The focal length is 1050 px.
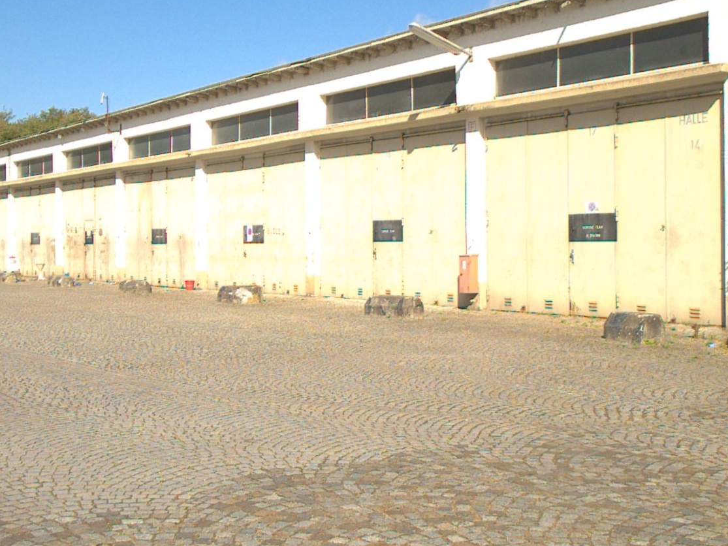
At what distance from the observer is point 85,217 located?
128ft

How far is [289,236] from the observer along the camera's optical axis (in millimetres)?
27466

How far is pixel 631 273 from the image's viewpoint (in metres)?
18.6

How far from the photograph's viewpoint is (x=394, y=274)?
24.0m

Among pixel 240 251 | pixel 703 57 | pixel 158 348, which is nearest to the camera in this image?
pixel 158 348

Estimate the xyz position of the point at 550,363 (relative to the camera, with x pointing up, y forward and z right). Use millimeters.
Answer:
(-1077, 13459, 2324)

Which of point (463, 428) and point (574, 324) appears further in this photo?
point (574, 324)

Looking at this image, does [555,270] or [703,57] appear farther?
[555,270]

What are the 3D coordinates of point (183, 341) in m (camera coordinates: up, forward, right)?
(-1.04, 16.72, -2.88)

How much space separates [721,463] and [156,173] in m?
28.2

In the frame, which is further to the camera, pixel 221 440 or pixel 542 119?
pixel 542 119

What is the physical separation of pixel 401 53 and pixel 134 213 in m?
15.1

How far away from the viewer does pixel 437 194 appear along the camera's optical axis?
22738 millimetres

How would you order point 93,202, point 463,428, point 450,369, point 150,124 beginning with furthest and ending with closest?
point 93,202 > point 150,124 > point 450,369 > point 463,428

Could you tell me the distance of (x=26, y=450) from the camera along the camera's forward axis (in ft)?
26.1

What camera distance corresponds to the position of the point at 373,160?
80.4ft

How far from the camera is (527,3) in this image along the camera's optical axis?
19723 millimetres

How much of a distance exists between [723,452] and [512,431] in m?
1.63

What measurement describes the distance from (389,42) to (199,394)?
44.5 ft

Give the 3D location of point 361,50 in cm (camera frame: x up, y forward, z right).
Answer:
(483, 2397, -6)

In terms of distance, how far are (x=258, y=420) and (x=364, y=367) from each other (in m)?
4.01

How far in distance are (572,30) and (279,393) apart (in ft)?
35.6

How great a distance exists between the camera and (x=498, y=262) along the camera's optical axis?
834 inches
